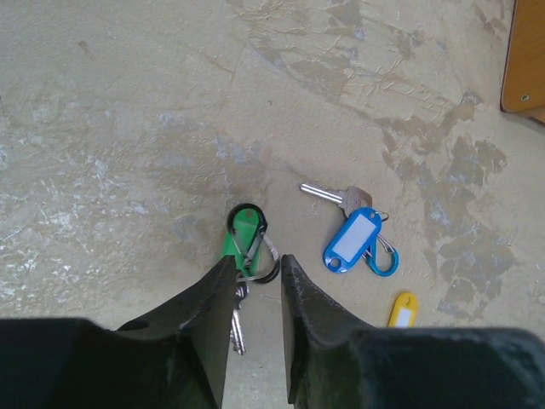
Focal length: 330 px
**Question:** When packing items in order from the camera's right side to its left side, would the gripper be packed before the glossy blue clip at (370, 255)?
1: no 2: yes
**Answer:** 1: no

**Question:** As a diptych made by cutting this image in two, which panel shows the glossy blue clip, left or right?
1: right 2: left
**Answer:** 1: right

